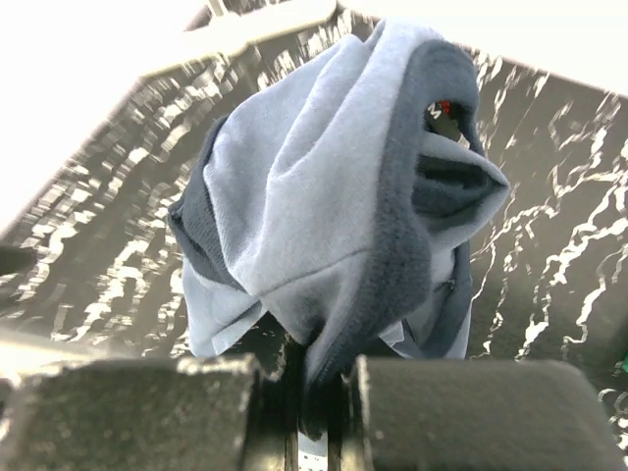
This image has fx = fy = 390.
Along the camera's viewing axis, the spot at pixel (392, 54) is 9 centimetres out.
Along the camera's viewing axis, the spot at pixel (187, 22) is 72 centimetres out.
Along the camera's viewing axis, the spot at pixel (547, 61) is 53 centimetres out.
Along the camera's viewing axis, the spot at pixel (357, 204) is 8 centimetres out.
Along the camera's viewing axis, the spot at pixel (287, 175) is 9 centimetres out.
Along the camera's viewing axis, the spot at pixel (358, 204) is 8 centimetres out.
